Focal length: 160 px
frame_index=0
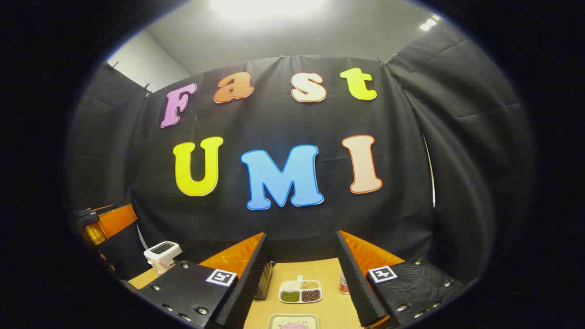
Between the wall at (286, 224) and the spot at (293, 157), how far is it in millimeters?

336

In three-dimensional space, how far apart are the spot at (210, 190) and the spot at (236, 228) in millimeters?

234

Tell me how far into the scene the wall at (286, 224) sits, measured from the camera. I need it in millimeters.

638

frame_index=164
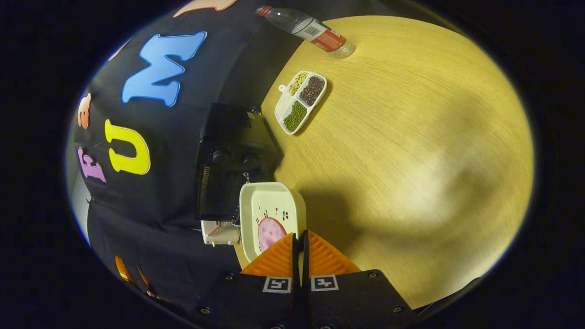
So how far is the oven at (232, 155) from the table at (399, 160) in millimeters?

294

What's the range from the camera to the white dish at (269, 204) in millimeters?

197

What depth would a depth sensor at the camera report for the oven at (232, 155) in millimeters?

310

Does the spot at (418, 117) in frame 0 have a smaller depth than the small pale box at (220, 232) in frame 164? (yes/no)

No

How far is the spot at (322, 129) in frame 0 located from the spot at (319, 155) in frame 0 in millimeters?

142

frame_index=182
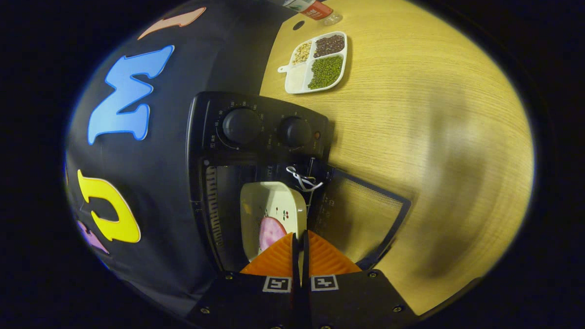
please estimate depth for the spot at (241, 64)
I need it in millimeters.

367

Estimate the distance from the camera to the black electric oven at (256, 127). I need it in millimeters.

143

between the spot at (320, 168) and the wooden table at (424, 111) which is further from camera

spot at (320, 168)

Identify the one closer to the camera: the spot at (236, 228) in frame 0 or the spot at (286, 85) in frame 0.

spot at (236, 228) in frame 0

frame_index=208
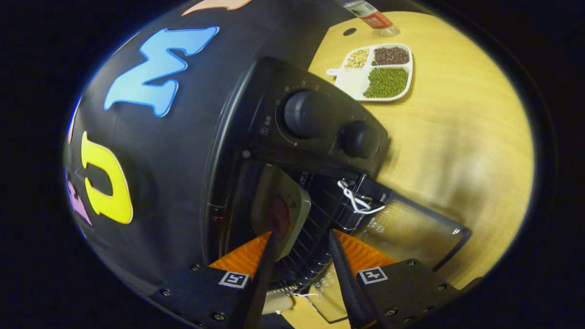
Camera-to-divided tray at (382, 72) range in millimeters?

180

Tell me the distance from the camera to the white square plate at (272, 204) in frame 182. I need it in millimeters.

184

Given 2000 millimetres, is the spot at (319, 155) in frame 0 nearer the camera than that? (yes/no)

Yes

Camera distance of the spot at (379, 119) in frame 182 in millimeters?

168

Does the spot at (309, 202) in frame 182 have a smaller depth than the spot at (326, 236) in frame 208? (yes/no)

No

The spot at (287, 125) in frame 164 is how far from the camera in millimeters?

345

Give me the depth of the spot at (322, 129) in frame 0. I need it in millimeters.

693

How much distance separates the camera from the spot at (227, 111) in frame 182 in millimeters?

129

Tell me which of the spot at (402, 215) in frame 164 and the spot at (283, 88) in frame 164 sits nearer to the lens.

spot at (402, 215) in frame 164

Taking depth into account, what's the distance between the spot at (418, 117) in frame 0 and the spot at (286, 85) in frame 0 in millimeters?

778

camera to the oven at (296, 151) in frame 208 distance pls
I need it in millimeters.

110

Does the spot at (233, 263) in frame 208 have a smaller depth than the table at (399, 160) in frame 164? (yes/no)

Yes

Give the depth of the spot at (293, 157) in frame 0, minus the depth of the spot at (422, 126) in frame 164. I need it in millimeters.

538

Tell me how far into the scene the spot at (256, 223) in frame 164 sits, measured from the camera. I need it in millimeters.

224

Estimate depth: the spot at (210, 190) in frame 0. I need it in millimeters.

642

